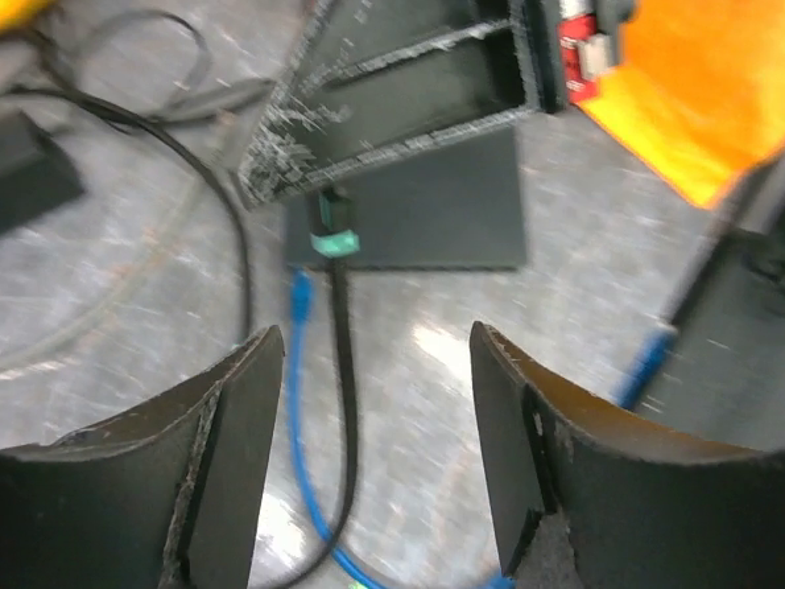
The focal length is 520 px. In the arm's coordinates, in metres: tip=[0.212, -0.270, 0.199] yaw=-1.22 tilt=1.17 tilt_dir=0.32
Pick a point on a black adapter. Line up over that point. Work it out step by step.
Black adapter: pixel (5, 173)
Where the gripper would land: (362, 388)
Gap right in the picture ≈ -0.200 m
Gap up in the picture ≈ 0.113 m
Picture right, in the arm's axes = (cos(yaw), sin(yaw)) = (cos(-1.22), sin(-1.22)) = (0.344, -0.939)
Picture up, in the arm's axes = (-sin(yaw), cos(yaw)) = (0.939, 0.344)
Move = gap right * picture right + gap up * picture up = -0.200 * (0.344, -0.939) + 0.113 * (0.939, 0.344) = (0.037, 0.227) m
New position = tip + move = (0.212, -0.270) + (0.037, 0.227) = (0.249, -0.043) m
Length of the move = sqrt(0.037^2 + 0.227^2) = 0.230 m
Lined up before moving (within 0.02 m)? 0.230 >= 0.02, so no
